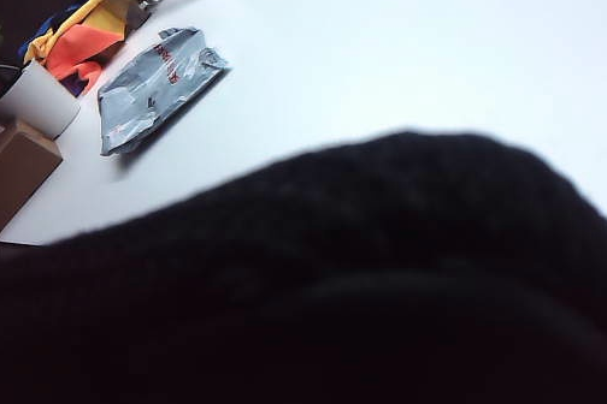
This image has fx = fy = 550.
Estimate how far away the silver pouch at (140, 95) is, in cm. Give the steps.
Real size: about 21.5 cm
Opposite edges: (100, 130), (205, 42)
Apparent size = sqrt((205 - 100)^2 + (130 - 42)^2) = 137 px
Depth = focal length * real size / apparent size = 550 * 21.5 / 137 = 86.3 cm
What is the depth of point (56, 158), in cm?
114.5
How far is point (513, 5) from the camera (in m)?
0.467
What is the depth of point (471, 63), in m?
0.451
